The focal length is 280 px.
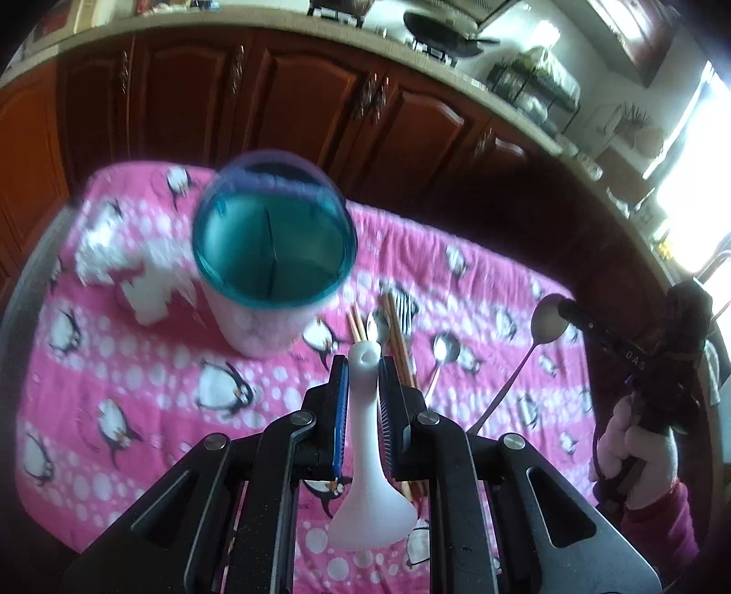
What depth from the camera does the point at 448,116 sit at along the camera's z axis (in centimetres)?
75.0

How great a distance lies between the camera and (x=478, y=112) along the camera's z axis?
73.5 centimetres

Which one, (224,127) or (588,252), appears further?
(588,252)

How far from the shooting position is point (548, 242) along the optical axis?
3.065 ft

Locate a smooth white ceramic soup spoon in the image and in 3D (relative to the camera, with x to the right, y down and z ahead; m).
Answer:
(365, 479), at (0.002, 0.088, 0.118)

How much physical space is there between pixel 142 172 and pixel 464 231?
122.2cm

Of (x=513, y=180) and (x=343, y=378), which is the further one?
(x=513, y=180)

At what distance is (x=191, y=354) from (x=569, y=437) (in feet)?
1.74

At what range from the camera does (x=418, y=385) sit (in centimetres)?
28.6

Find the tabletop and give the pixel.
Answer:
(114, 366)

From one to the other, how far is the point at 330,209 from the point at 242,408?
0.596 feet

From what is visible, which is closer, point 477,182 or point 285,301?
point 285,301

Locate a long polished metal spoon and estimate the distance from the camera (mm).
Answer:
(548,322), 219 mm

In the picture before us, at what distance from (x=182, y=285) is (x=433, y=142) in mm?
898

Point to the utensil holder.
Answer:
(274, 257)

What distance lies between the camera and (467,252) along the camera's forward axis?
0.39 m

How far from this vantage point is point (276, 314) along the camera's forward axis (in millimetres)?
166

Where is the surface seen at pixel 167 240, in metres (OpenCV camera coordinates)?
(-0.206, -0.063, 0.244)

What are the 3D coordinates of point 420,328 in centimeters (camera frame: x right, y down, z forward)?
(7.3, 3.6, 33.9)

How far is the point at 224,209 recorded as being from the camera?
0.629 feet

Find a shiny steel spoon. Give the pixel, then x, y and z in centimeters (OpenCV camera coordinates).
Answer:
(447, 351), at (10.7, 6.5, 33.3)

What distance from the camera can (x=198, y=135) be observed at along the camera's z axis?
685 mm
